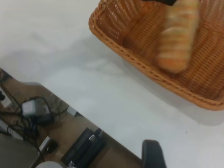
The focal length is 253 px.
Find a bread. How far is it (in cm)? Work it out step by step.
Location: (178, 34)
Edges: (163, 28), (195, 35)
Apparent size = √((195 − 163)² + (35 − 28)²) = 33 px
Real size ≈ 5.9 cm
Depth = focal length × real size / apparent size = 253 × 5.9 / 33 = 45.2 cm
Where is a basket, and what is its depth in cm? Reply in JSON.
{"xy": [140, 63], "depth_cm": 42.2}
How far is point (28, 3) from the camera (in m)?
0.650
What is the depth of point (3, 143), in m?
1.139
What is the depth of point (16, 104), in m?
1.649
